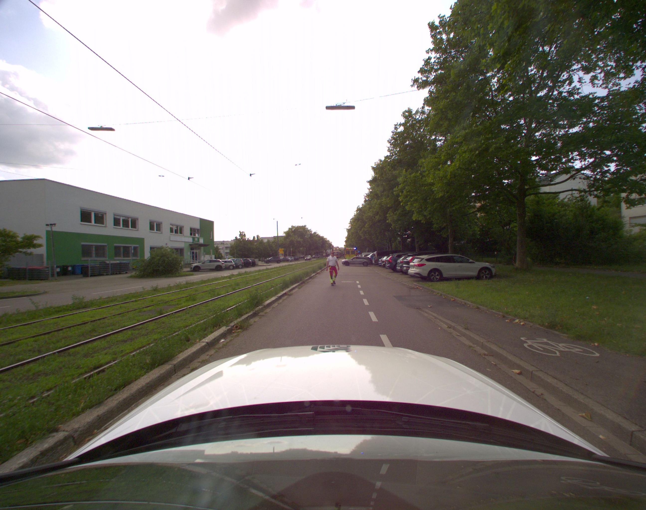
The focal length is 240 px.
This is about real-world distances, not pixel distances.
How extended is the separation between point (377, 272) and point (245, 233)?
155ft

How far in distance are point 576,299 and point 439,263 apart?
698cm

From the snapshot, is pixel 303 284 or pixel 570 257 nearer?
pixel 303 284

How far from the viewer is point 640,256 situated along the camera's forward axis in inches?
587

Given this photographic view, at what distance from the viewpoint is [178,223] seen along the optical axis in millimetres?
41280

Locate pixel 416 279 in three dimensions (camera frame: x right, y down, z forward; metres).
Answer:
(5.26, 1.53, 14.33)

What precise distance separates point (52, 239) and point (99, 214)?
9850mm

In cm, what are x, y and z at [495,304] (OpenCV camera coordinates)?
(443, 132, 638)

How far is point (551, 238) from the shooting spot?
1959 centimetres

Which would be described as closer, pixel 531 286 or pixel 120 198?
pixel 531 286

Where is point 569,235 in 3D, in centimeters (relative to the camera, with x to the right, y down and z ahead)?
(1799, -134, 1795)

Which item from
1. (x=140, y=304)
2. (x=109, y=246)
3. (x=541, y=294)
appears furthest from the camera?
(x=109, y=246)

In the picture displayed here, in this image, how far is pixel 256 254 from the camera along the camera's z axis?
65.5 metres

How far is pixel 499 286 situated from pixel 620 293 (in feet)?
9.06

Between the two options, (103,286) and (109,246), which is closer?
(103,286)

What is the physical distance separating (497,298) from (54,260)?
35.5 m

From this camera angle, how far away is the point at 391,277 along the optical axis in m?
16.5

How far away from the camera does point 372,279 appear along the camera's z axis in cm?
1529

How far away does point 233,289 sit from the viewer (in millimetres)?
11397

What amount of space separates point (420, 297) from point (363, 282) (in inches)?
191

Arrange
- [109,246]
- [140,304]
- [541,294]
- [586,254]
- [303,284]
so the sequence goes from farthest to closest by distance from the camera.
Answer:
1. [109,246]
2. [586,254]
3. [303,284]
4. [140,304]
5. [541,294]

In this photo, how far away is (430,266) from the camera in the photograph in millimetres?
13084

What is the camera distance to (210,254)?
51261 mm
